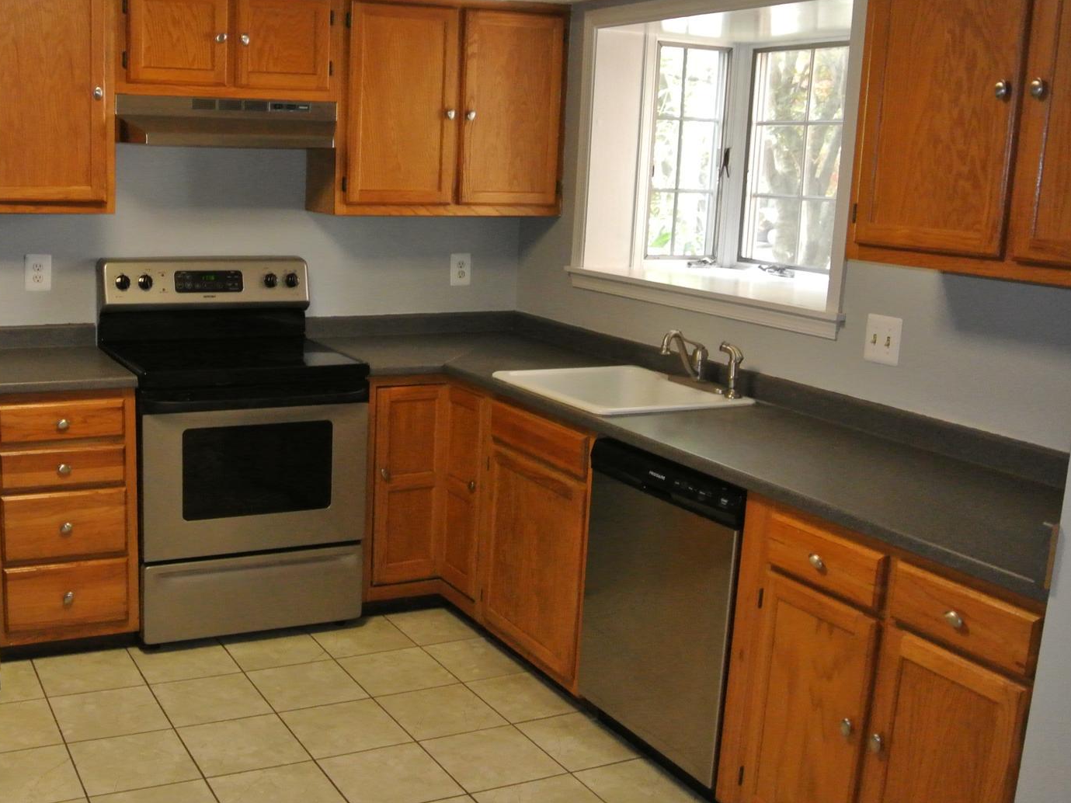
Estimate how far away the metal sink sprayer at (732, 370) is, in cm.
357.5
